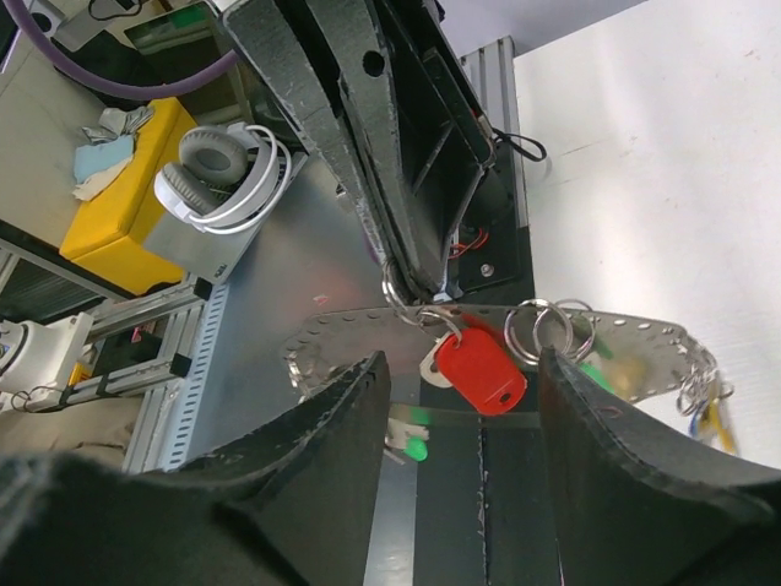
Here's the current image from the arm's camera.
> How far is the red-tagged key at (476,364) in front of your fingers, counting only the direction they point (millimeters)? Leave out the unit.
17
